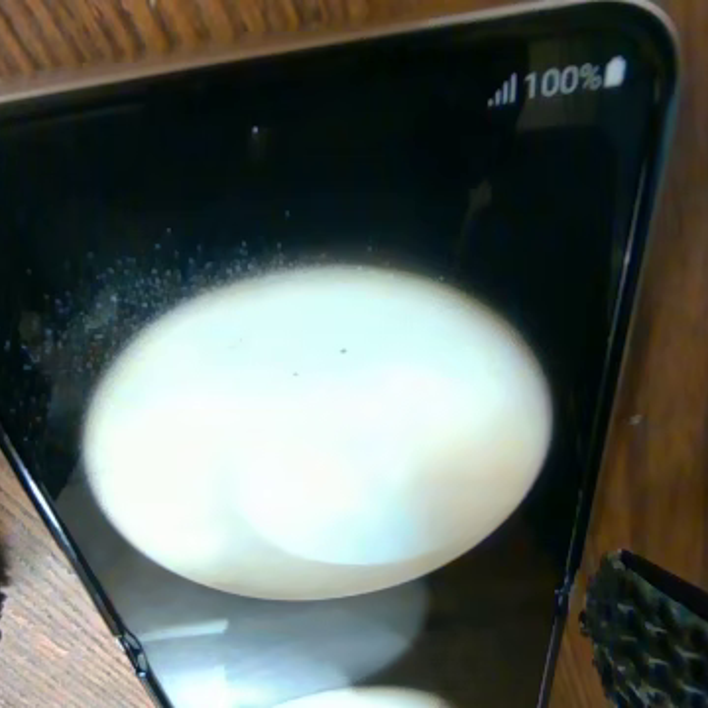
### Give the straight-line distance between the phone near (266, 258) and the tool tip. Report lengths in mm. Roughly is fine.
Around 54 mm to the phone near (266, 258).

